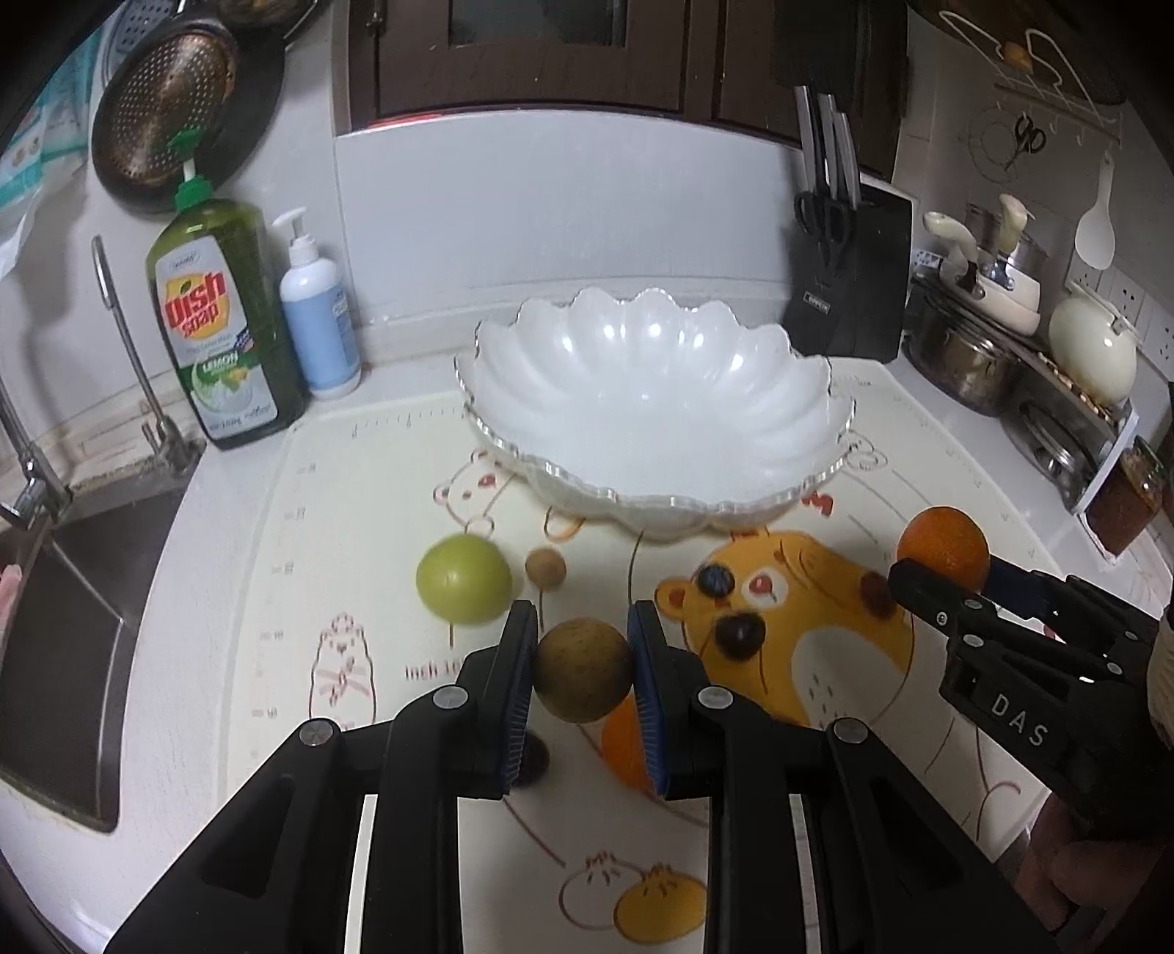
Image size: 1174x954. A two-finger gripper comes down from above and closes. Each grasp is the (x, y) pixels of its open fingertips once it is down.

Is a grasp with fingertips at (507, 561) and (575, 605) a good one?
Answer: Yes

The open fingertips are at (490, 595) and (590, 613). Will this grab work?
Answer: No

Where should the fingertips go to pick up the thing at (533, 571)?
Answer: [[509, 616], [580, 542]]

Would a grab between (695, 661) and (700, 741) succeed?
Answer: No

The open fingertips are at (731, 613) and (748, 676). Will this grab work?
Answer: Yes

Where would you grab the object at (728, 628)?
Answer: [[730, 611], [739, 681]]

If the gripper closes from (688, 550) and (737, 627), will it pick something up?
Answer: No

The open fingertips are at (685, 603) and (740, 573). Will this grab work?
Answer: Yes

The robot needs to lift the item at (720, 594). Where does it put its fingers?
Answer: [[679, 572], [747, 602]]

